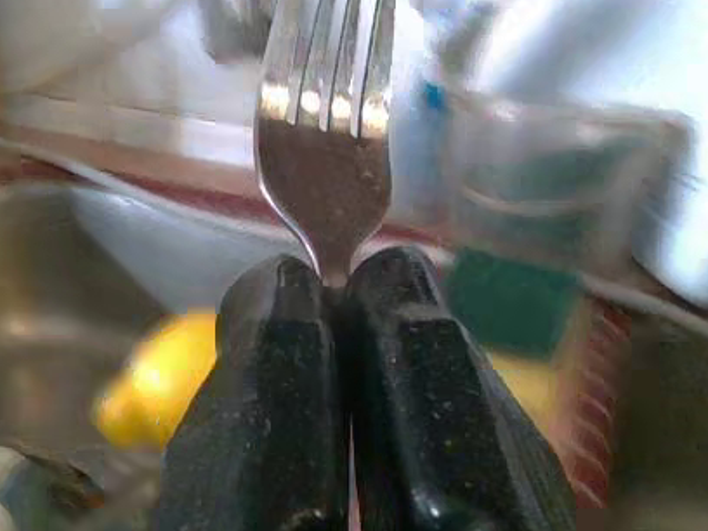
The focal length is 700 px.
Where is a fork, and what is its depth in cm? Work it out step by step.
Location: (323, 115)
Endpoints: (260, 83), (388, 89)
Size in pixels = √((388 − 260)² + (89 − 83)²) = 128 px
Actual size ≈ 2.3 cm
Distance = focal length × actual size ÷ size in pixels = 700 × 2.3 ÷ 128 = 12.6 cm
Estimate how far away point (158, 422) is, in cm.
42.2
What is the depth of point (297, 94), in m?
0.119
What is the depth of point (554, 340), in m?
0.283
